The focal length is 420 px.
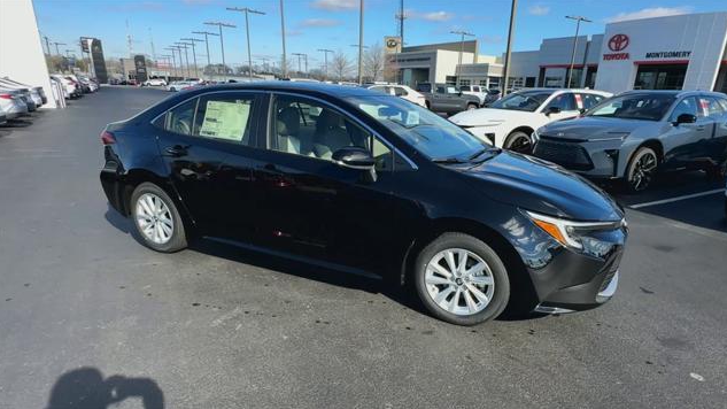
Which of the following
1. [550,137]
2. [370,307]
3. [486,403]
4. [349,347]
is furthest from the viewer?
[550,137]

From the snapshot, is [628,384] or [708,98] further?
[708,98]

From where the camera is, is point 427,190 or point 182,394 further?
point 427,190

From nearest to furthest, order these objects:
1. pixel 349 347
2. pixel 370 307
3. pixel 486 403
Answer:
1. pixel 486 403
2. pixel 349 347
3. pixel 370 307

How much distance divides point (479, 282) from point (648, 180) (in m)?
5.77

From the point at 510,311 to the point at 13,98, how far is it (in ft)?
57.8

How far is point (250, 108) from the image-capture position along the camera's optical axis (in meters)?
3.70

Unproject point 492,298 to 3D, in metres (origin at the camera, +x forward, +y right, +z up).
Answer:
(2.99, 0.91, -0.66)

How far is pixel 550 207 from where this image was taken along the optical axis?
282 centimetres

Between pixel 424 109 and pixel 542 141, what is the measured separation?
375cm

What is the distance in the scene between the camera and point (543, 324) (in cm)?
318

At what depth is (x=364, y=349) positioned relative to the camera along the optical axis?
2.84m

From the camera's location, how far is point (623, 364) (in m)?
2.73

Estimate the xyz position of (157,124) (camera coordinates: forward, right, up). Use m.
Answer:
(4.16, -2.02, 0.78)

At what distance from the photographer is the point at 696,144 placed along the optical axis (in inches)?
292

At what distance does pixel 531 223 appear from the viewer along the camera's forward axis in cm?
279

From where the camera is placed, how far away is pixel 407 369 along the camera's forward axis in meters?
2.65

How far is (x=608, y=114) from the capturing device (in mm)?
7682

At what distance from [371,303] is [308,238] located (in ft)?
2.43

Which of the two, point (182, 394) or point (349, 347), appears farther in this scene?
point (349, 347)

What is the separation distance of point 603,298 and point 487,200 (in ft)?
3.57

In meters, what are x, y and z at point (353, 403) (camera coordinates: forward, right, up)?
(2.36, -0.06, -1.11)

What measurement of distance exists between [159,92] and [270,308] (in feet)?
162
